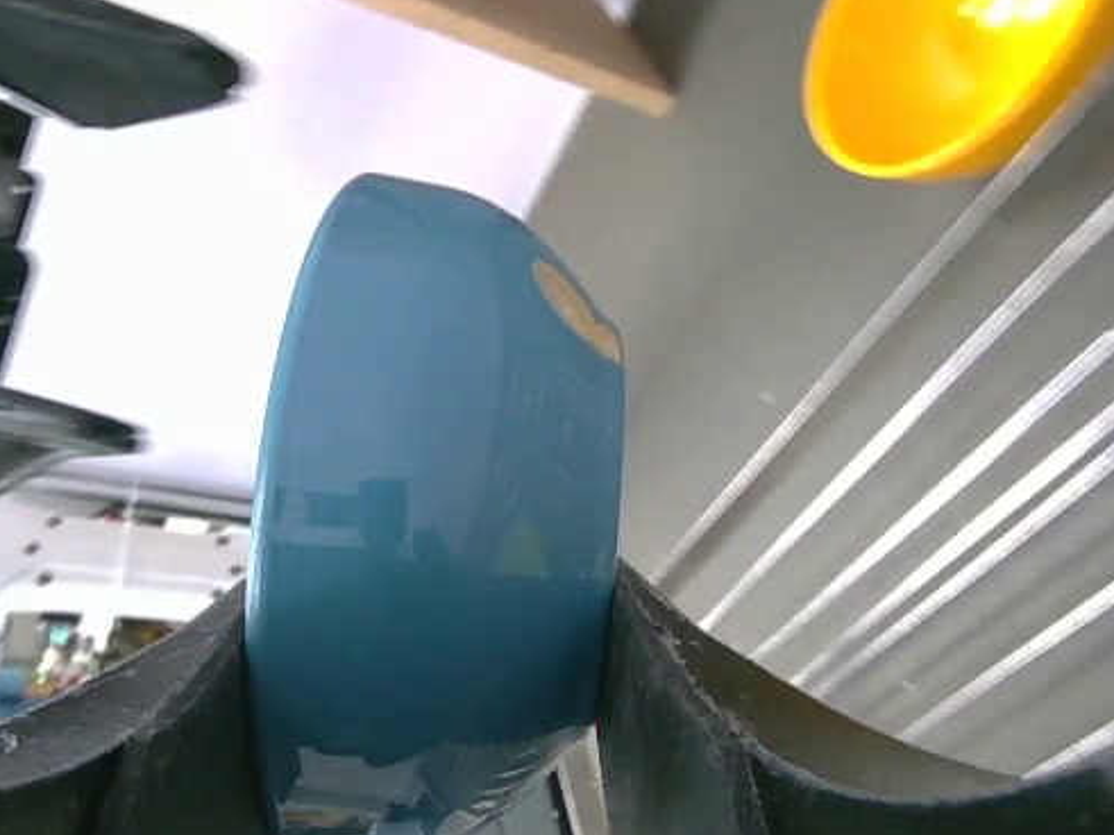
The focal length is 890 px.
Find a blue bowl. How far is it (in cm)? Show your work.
Pixel: (434, 547)
Endpoints: (255, 511), (615, 537)
Size in the image = sqrt((615 - 255)**2 + (537 - 511)**2) = 361 px
Real size ~ 4.7 cm
Distance = focal length * real size / size in the image = 890 * 4.7 / 361 = 11.6 cm
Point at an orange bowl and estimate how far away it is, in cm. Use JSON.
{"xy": [969, 14], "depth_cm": 32.8}
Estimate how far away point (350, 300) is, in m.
0.11
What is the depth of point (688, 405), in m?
0.48
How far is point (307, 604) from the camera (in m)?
0.10
